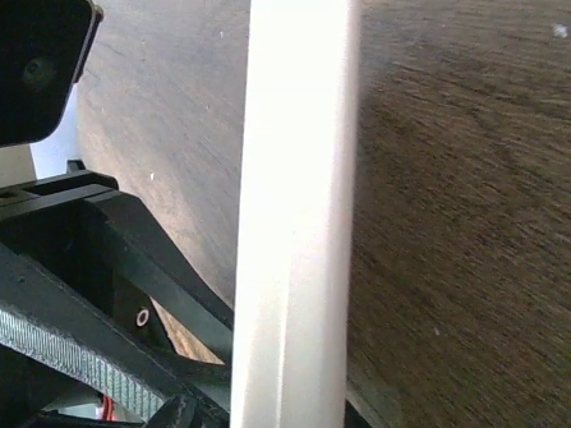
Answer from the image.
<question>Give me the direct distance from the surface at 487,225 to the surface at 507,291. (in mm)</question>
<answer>13 mm</answer>
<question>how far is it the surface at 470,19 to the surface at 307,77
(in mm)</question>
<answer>60 mm</answer>
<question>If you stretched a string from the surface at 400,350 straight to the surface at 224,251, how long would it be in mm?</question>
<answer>97 mm</answer>
